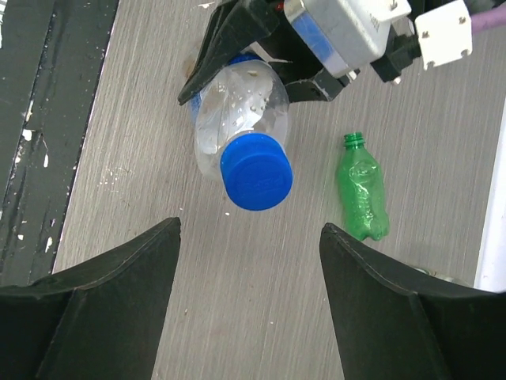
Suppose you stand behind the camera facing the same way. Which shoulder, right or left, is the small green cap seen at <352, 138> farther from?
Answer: left
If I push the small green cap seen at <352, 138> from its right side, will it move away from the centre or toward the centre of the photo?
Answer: toward the centre
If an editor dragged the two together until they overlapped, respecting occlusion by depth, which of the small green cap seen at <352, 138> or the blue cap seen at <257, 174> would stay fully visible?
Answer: the blue cap
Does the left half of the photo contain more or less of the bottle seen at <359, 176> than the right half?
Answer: less
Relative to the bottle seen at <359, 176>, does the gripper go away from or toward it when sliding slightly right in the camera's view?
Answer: toward
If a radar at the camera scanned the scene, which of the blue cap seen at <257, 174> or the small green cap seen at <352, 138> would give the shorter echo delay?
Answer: the blue cap
